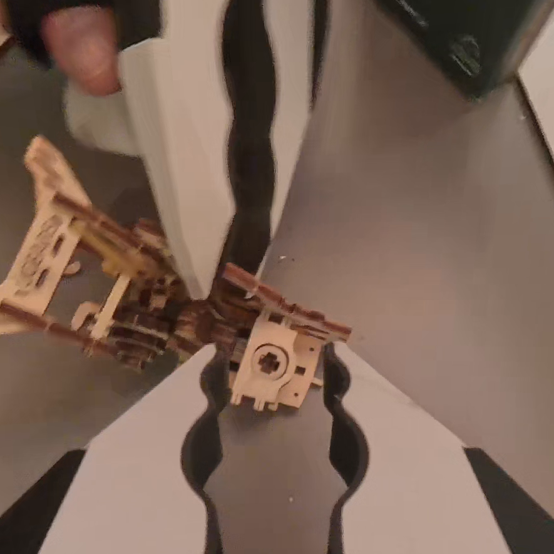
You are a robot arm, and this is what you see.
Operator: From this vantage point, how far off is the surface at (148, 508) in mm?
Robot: 74
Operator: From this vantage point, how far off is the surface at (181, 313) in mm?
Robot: 168
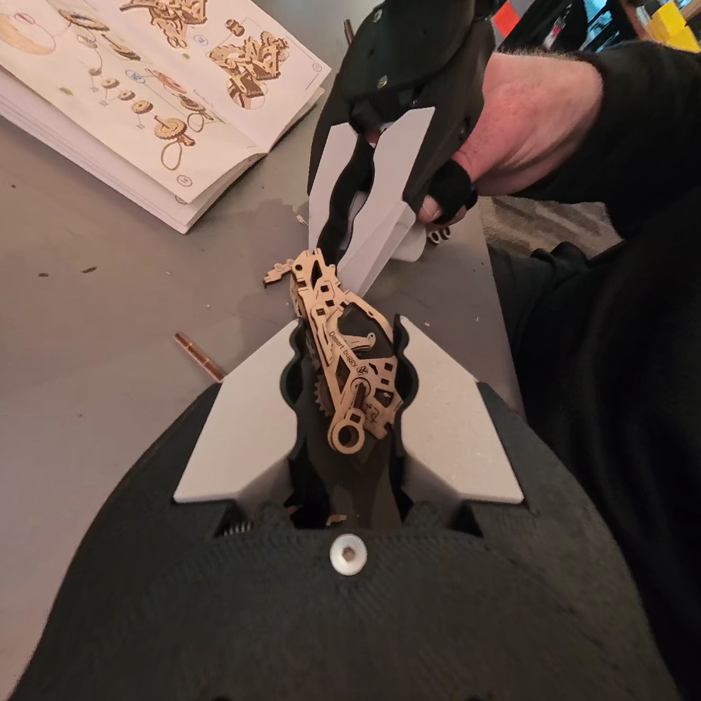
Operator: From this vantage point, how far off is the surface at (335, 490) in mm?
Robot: 155
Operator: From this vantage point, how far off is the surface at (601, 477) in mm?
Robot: 195
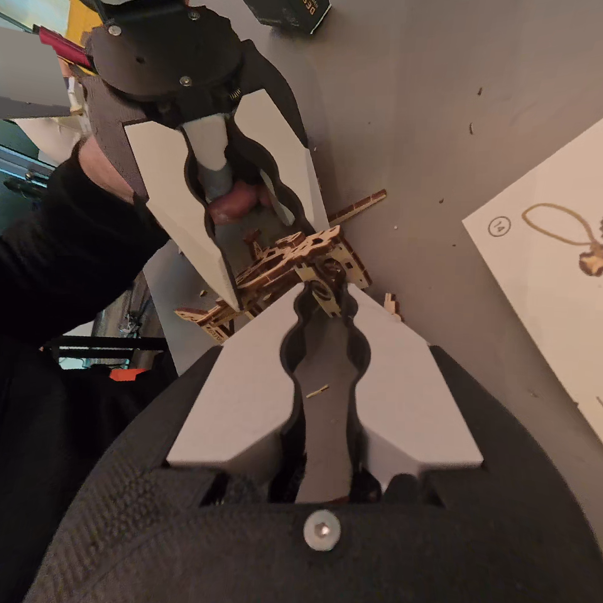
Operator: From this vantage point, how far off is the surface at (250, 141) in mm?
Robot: 166
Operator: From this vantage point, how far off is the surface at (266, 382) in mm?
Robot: 82
